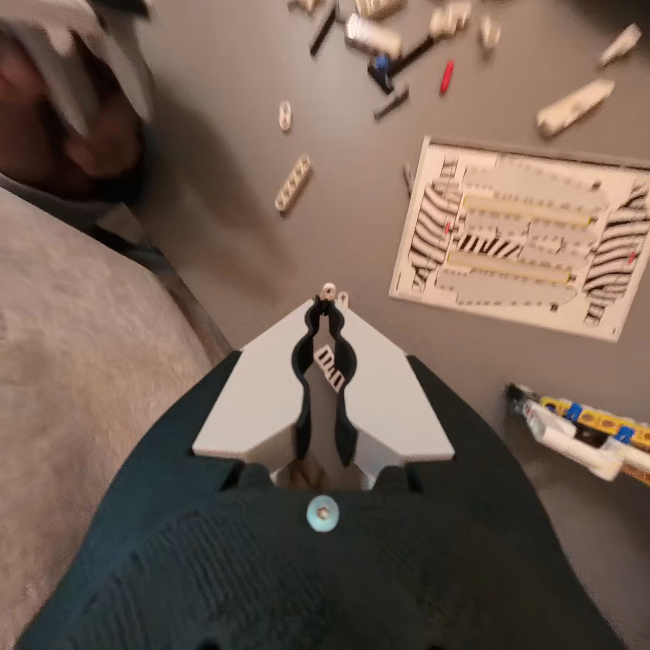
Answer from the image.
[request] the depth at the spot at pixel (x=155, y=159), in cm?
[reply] 21.8
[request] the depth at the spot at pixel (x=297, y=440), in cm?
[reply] 7.1
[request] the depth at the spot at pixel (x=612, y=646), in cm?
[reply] 3.9
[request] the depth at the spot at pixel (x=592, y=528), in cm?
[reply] 19.1
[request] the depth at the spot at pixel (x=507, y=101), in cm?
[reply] 16.9
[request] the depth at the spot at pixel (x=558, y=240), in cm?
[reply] 17.1
